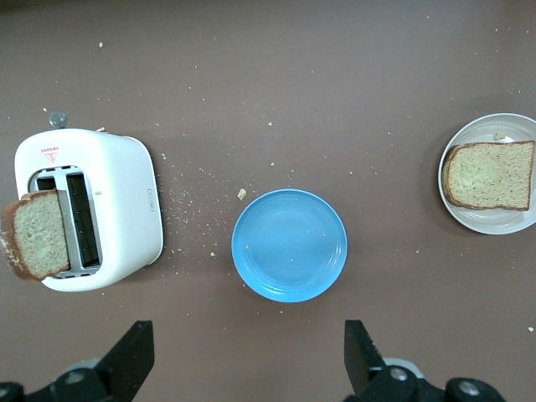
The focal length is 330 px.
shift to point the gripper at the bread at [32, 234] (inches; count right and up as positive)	-10.8, 0.3
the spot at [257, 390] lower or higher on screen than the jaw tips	lower
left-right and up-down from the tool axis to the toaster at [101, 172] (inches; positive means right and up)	-8.4, 3.2
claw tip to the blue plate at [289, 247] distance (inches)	16.2
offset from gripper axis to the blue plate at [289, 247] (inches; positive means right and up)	1.7, -1.9
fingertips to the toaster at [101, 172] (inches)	13.8
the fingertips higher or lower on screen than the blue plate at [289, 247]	lower
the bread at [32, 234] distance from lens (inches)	15.1
